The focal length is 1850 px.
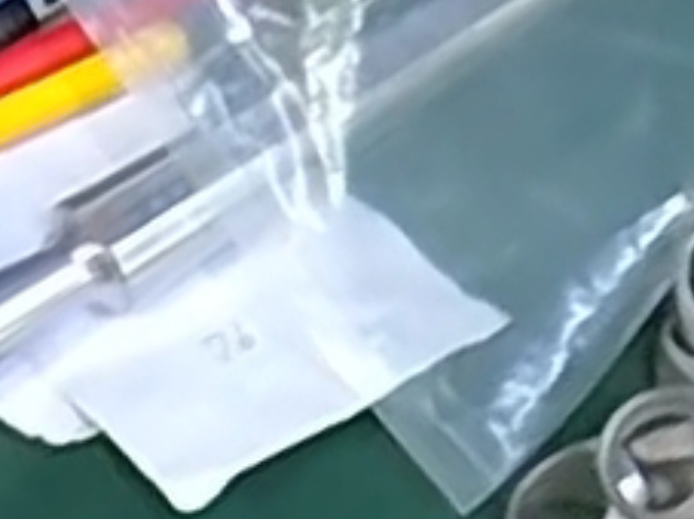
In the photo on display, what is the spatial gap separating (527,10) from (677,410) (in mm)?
94

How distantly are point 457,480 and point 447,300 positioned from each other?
34 millimetres

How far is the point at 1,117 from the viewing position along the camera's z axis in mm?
355

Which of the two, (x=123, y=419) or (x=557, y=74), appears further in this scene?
(x=557, y=74)

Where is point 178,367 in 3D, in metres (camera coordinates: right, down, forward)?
(-0.030, 0.019, 0.332)

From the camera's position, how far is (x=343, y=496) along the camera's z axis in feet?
1.09

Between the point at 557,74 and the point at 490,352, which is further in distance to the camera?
the point at 557,74

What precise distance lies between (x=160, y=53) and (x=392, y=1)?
0.154 feet

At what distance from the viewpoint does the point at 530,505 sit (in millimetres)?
332

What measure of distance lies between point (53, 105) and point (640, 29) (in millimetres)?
118

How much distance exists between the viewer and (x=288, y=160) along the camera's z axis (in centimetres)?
34.3

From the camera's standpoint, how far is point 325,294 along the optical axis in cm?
33.7

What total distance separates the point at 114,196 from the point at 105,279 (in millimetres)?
15

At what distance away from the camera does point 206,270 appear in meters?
0.34

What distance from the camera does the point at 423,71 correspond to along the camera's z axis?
361 mm

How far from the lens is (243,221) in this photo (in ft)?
1.13

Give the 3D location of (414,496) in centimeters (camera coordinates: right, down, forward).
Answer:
(1.2, 4.2, 33.2)

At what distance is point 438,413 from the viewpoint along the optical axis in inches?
12.74

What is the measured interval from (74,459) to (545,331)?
0.09 m

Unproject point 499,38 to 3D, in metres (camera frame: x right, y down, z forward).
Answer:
(0.030, -0.044, 0.369)
